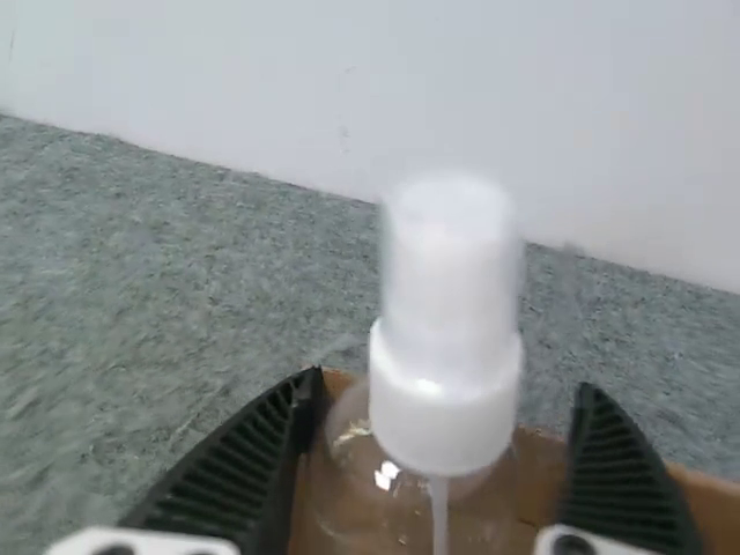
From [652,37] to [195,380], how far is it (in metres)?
0.259

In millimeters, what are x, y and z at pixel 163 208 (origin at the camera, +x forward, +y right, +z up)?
(324, -134, 43)

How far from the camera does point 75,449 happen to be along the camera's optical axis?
8.42 inches

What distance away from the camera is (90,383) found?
0.237 metres

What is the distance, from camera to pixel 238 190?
0.330m

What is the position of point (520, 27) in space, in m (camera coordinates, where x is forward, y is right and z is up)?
(0.245, 0.066, 0.118)

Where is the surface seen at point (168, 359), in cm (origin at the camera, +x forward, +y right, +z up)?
(24.9, -10.1, -3.8)

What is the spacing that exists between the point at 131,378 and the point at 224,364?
41 mm

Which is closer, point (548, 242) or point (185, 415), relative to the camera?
point (185, 415)

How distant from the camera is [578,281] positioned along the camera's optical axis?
0.298 m

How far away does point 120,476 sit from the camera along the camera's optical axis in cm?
20.7

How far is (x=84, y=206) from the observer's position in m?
0.321

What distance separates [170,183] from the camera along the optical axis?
0.335m

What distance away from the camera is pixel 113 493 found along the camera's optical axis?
202mm

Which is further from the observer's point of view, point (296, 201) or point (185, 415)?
point (296, 201)

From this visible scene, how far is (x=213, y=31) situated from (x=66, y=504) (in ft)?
0.784

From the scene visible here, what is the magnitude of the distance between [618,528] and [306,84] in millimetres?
268

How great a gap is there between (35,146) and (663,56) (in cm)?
37.7

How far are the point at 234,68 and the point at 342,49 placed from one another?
6.6 centimetres

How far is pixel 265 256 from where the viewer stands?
303 millimetres
